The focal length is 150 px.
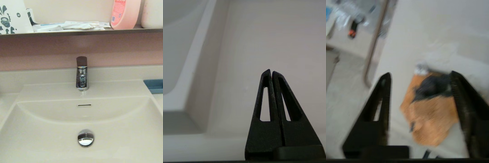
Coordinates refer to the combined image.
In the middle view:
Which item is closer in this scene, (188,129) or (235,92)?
(188,129)

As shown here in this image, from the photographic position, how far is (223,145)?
0.623 ft

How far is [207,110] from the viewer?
211 mm

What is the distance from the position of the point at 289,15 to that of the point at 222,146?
12.69 inches

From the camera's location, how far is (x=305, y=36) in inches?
11.63

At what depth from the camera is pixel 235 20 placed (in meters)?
0.358

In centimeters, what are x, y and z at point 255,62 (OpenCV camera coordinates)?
(2.2, -3.5, 26.9)

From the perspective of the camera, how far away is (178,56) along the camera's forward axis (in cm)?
31.4

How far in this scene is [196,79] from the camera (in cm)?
17.5

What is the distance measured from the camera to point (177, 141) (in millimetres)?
202

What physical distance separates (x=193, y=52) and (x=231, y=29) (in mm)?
175

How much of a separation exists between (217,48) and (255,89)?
10.2cm

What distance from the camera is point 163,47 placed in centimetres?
33.8

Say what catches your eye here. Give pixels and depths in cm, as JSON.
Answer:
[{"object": "counter", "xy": [309, 45], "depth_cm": 28.0}]

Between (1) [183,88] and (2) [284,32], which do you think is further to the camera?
(2) [284,32]

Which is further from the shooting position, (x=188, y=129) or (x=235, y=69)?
(x=235, y=69)

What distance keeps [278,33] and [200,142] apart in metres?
0.252

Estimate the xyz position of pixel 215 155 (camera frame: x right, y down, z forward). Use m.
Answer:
(-0.035, 0.091, 0.184)
